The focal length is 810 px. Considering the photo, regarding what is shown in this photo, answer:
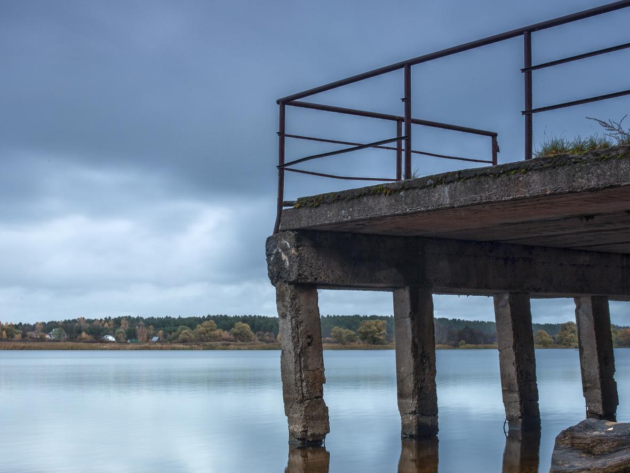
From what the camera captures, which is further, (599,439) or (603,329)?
(603,329)

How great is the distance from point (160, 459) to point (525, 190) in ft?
27.0

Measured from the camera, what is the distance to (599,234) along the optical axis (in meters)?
12.9

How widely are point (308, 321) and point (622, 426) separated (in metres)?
6.58

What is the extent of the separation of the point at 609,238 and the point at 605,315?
350 centimetres

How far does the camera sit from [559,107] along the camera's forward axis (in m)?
9.13

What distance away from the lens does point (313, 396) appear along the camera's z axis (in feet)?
42.1

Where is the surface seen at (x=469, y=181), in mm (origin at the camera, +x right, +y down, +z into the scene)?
(1875, -668, 9859)

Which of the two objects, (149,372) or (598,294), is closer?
(598,294)

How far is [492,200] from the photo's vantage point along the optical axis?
961 cm

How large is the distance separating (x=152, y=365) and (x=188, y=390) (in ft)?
141

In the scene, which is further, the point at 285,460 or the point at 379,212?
the point at 285,460

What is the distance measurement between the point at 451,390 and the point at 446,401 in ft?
20.4

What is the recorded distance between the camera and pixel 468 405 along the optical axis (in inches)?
957

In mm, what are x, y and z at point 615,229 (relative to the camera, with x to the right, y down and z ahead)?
(4491, -105, 12180)

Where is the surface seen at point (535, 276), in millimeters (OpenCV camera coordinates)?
(4050, 742, 14905)

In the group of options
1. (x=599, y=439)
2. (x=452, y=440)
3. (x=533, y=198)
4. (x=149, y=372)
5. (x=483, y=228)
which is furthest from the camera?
(x=149, y=372)

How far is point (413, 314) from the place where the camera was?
13353 millimetres

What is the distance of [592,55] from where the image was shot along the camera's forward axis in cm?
866

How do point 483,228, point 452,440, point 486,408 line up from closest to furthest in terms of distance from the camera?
point 483,228 → point 452,440 → point 486,408

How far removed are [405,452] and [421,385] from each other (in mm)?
1160

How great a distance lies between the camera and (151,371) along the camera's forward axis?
58.0 meters

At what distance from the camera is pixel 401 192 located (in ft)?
34.8
